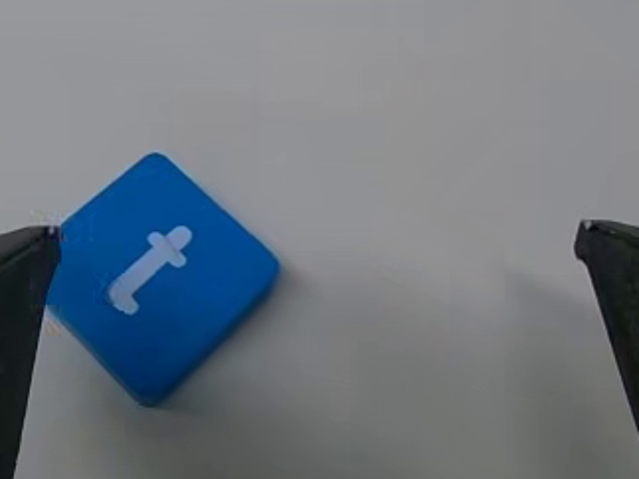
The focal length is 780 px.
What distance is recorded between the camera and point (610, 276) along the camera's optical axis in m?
0.10

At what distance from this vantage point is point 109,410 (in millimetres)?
119

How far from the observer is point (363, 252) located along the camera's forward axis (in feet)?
0.45

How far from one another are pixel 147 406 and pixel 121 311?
0.049ft

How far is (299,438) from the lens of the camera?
4.79 inches

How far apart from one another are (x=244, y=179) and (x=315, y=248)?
18 mm

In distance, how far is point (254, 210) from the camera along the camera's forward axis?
0.452 feet

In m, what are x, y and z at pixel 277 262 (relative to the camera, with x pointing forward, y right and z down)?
(0.130, -0.007, 0.004)

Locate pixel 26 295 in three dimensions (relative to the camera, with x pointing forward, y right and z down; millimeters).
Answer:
(88, -34, 7)

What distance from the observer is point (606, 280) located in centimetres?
10.2

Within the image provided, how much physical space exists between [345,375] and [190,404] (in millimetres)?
25

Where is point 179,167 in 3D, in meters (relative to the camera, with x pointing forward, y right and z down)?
(0.139, -0.026, -0.013)

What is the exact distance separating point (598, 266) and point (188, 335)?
0.06 m

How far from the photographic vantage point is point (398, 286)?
135 millimetres

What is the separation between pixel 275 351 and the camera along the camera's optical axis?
12.8 cm

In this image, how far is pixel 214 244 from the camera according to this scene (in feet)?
0.42
